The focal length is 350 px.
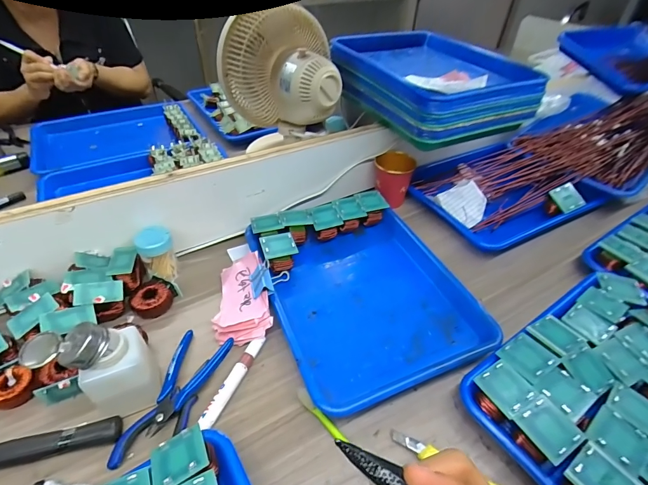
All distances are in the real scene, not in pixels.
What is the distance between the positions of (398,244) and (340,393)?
271 millimetres

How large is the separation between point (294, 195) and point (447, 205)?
268 millimetres

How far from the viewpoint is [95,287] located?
0.43 metres

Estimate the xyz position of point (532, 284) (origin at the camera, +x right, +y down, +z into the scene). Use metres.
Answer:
(0.340, 0.069, 0.577)

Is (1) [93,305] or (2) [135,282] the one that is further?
(2) [135,282]

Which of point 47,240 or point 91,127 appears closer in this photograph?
point 47,240

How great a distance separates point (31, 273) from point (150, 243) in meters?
0.15

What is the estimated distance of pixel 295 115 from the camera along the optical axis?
2.020 feet

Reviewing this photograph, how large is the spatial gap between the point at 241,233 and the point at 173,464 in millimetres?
341

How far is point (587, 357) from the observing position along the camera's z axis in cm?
38.7

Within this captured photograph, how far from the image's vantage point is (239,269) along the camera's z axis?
0.50m

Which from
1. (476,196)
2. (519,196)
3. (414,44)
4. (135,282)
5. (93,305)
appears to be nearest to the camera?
(93,305)

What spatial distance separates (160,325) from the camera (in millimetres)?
465

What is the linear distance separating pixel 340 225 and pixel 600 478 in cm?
40.5

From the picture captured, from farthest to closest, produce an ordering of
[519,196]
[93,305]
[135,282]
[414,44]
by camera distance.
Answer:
[414,44] → [519,196] → [135,282] → [93,305]

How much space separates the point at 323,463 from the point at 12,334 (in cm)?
36.6

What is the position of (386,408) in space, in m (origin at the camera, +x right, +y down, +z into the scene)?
(0.069, 0.182, 0.389)

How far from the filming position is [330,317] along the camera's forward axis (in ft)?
1.55

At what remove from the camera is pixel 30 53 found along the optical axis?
80.5 centimetres

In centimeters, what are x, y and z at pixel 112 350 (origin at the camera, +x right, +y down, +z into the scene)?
(-19.8, 10.0, 33.1)

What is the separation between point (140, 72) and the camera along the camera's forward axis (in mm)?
1076

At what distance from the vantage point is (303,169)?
1.907ft
